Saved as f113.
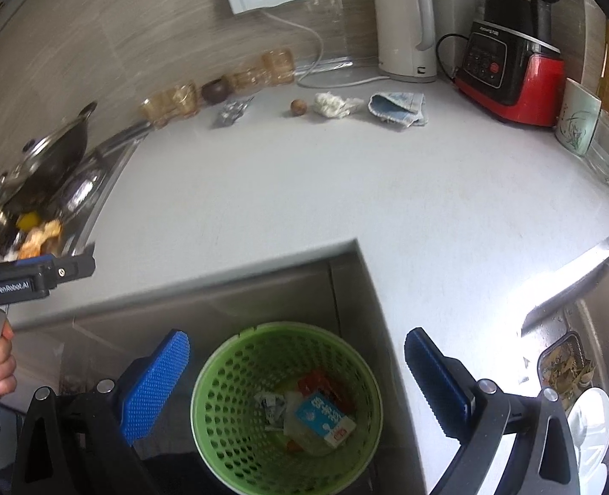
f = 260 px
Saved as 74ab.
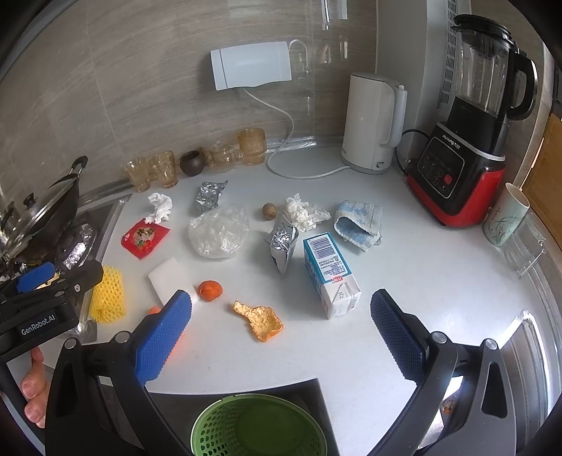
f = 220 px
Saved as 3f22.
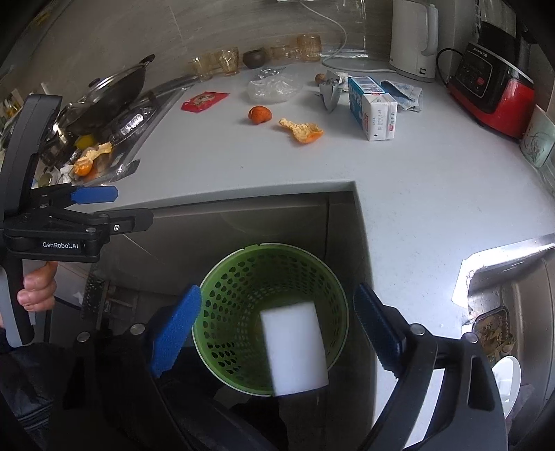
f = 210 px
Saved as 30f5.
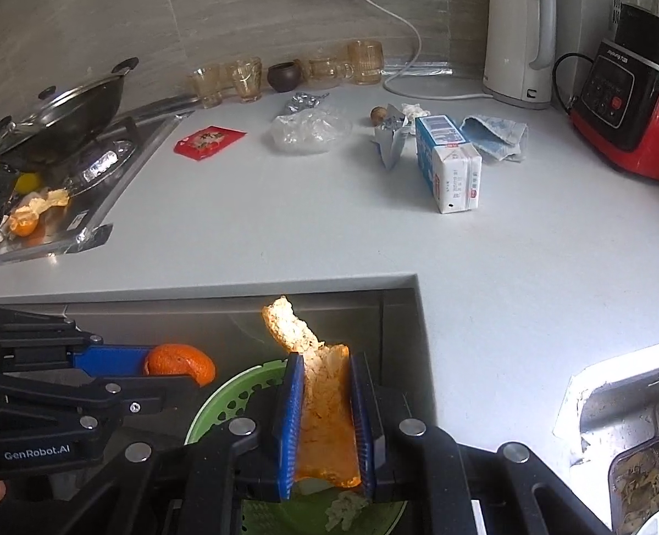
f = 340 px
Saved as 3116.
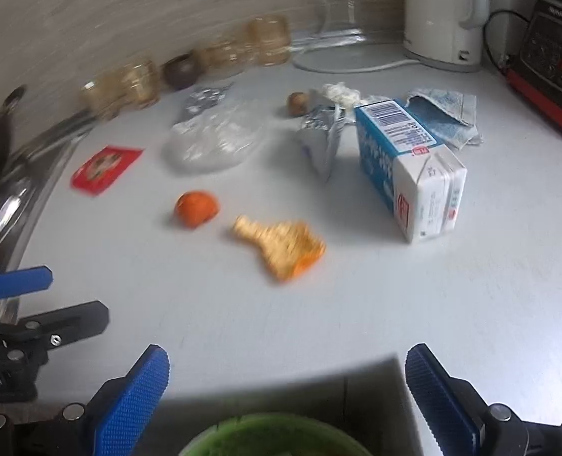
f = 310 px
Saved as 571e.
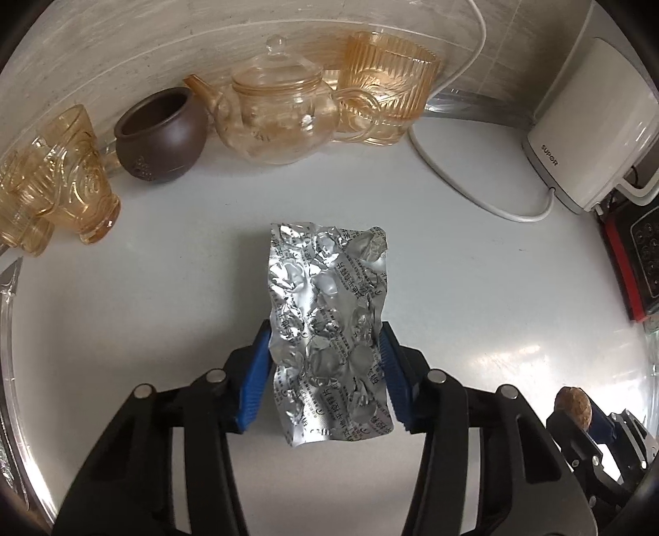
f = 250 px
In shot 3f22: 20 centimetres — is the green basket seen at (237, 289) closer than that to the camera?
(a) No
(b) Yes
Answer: (a)
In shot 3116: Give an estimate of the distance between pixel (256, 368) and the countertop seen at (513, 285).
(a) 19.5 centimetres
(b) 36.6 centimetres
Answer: (a)
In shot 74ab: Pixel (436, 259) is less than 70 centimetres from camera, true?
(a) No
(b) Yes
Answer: (b)
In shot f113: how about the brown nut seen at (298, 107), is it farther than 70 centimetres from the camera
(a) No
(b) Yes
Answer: (a)
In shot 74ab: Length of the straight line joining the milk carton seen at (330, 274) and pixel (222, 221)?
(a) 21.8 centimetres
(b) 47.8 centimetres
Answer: (a)
